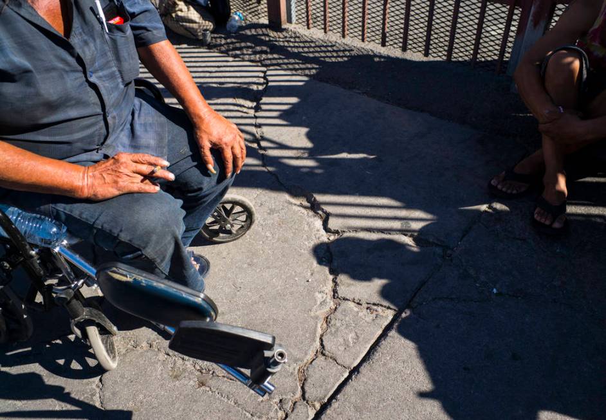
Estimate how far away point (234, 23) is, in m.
5.07
